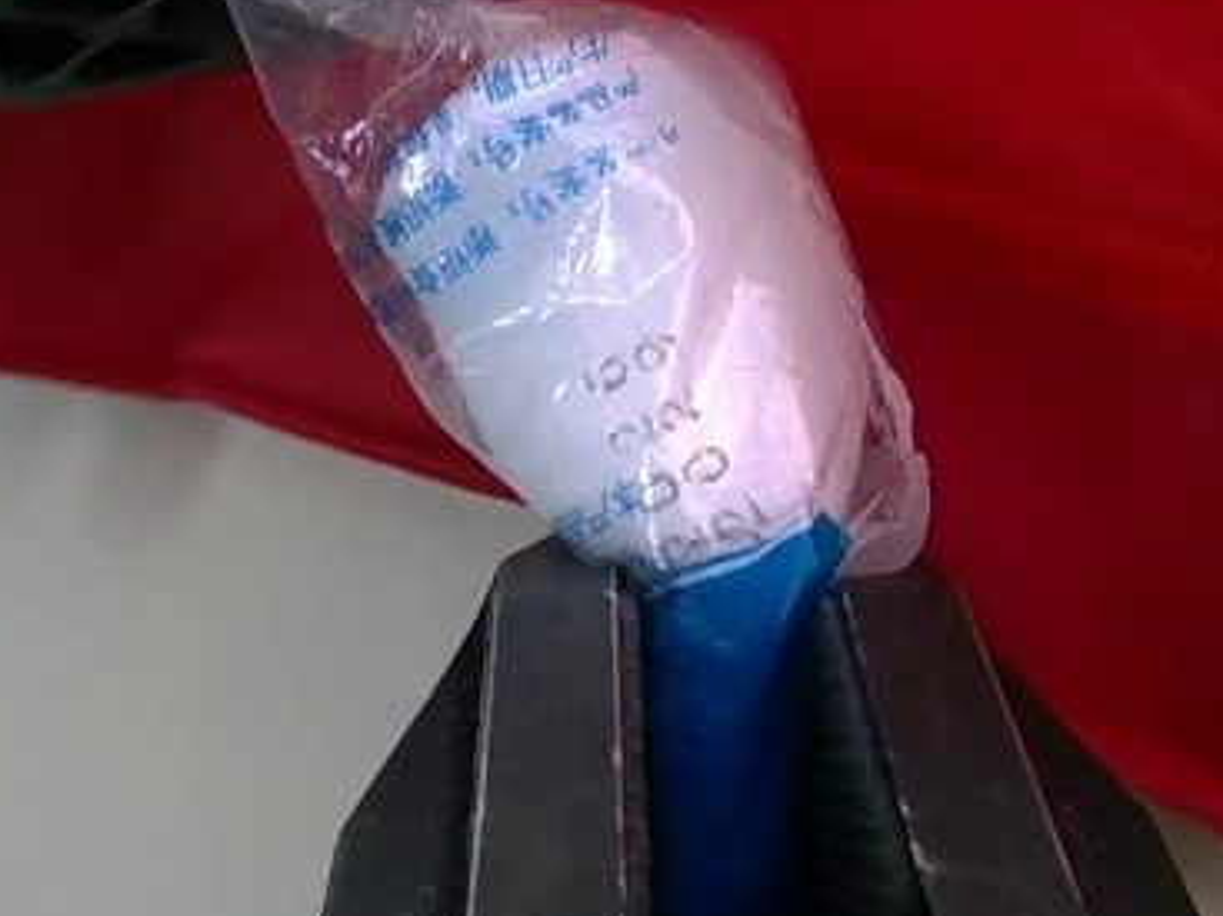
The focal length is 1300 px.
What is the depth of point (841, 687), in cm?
6.8
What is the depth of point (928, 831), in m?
0.06
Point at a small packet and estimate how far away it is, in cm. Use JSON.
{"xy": [564, 184], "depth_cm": 7.9}
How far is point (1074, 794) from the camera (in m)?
0.06
